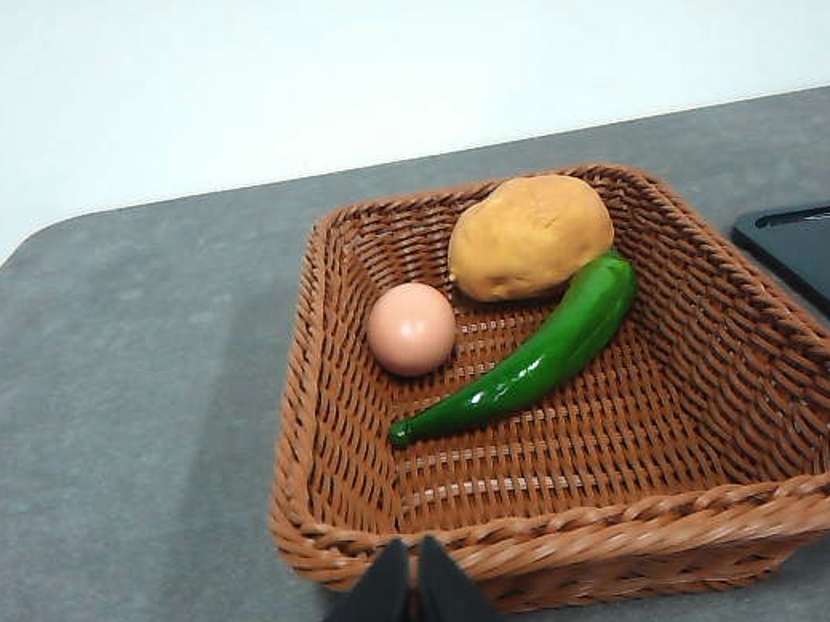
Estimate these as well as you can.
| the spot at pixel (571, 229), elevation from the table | 5.7 cm |
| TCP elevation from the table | 11.6 cm |
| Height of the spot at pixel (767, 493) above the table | 6.2 cm |
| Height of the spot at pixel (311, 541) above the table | 6.1 cm |
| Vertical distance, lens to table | 20.8 cm |
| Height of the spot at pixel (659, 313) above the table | 2.7 cm |
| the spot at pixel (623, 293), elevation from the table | 3.6 cm |
